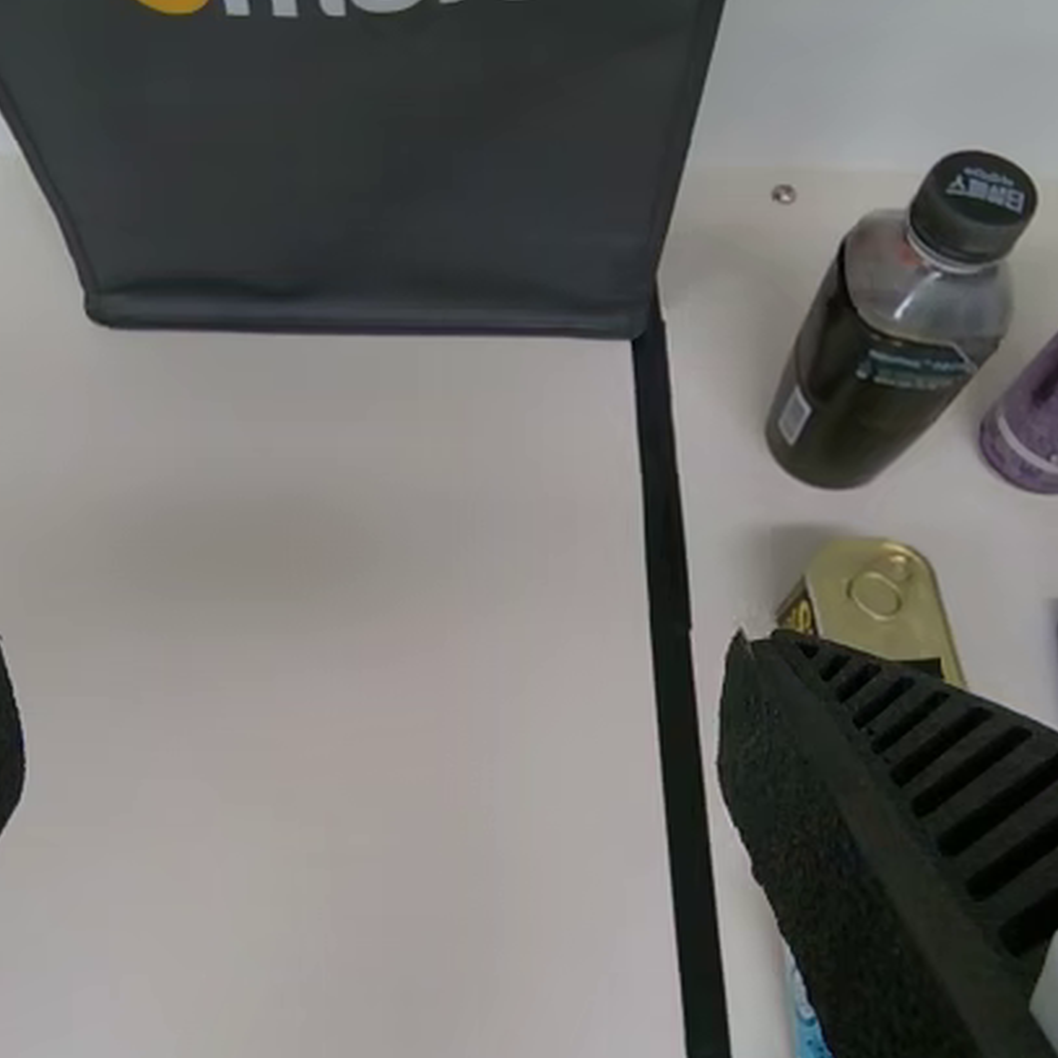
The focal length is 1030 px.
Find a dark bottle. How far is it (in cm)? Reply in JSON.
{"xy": [913, 310], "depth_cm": 39.5}
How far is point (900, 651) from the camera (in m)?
0.421
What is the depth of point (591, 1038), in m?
0.400
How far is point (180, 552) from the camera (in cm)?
48.6
